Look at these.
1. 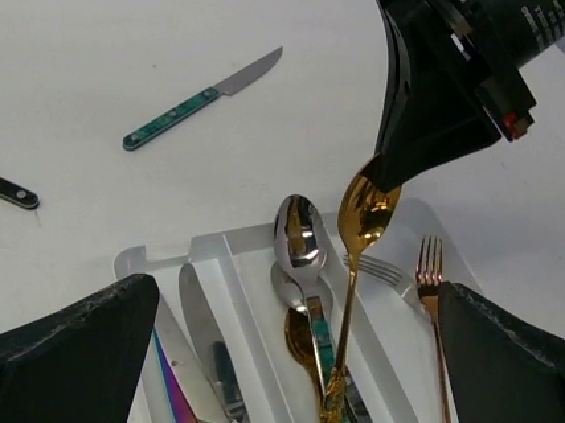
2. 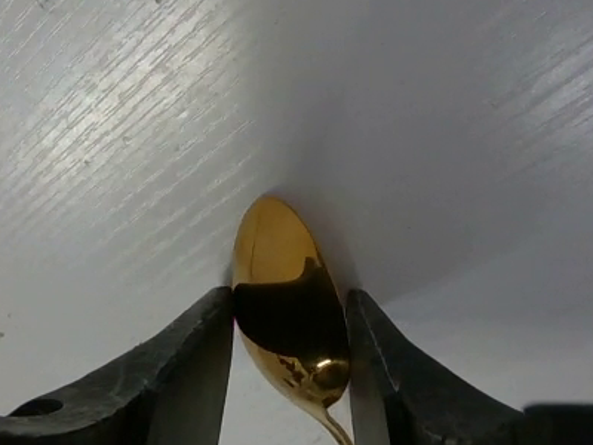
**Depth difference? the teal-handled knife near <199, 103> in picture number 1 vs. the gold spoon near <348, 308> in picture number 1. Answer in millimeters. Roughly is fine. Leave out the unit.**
144

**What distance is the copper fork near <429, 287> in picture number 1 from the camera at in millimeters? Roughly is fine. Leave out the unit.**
403

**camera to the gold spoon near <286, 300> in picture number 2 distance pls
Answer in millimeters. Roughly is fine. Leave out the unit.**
139

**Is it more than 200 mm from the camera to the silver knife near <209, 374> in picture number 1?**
yes

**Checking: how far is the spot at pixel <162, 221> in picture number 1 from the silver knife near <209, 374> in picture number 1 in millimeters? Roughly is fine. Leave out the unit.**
132

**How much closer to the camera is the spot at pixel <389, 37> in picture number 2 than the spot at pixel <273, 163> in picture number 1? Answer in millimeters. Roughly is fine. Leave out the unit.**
366

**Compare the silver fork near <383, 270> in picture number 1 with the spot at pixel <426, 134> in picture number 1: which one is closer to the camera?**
spot at pixel <426, 134> in picture number 1

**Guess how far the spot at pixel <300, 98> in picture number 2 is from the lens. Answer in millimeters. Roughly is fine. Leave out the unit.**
124

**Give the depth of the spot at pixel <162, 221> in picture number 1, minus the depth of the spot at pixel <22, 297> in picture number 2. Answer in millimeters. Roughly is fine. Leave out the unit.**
257

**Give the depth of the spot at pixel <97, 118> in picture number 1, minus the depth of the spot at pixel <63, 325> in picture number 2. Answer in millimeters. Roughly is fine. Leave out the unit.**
306

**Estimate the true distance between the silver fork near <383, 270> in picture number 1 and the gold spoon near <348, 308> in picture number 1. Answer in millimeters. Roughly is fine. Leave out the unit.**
80

